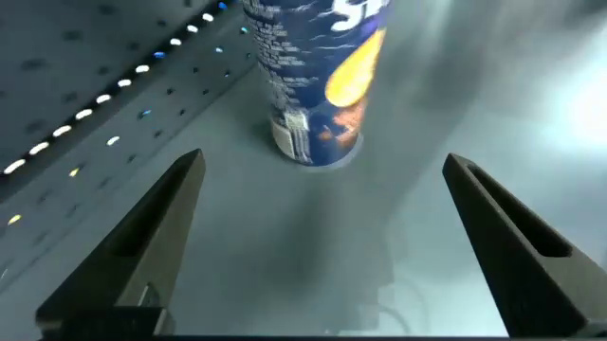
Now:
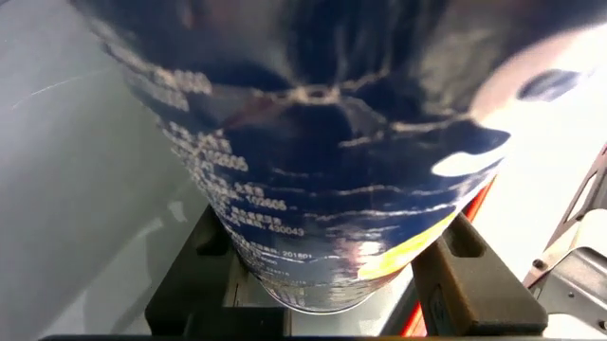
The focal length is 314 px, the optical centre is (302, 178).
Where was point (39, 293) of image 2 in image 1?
[331, 284]
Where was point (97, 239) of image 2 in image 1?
[361, 248]
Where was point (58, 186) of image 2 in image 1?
[326, 212]
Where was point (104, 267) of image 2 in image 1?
[371, 268]
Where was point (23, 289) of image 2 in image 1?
[320, 281]
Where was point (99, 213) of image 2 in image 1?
[358, 231]
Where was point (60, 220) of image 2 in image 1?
[333, 235]
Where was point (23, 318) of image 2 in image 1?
[325, 300]
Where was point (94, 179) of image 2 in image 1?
[349, 207]
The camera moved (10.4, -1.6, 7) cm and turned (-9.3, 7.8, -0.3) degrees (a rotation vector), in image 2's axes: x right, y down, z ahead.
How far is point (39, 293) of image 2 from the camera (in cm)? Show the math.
Same point in image 1: (331, 284)
Lens distortion: small
Corrected for the turn = (331, 284) rotated by (9.3, -7.8, 0.3) degrees = (287, 229)
Disparity in x = 287 - 39 = 248 px
Pixels from centre = 287 - 302 = -15 px
Depth = (focal length * move right - pixels from centre * move ahead) / disparity = (314 * 10.4 - (-15) * 7) / 248 = (3265.6 - (-105)) / 248 = 3370.6 / 248 = 13.6 cm
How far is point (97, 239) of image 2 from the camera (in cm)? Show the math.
Same point in image 1: (361, 248)
Lens distortion: small
Corrected for the turn = (361, 248) rotated by (9.3, -7.8, 0.3) degrees = (316, 195)
Disparity in x = 316 - 97 = 219 px
Pixels from centre = 316 - 302 = 14 px
Depth = (focal length * move right - pixels from centre * move ahead) / disparity = (314 * 10.4 - 14 * 7) / 219 = (3265.6 - 98) / 219 = 3167.6 / 219 = 14.5 cm
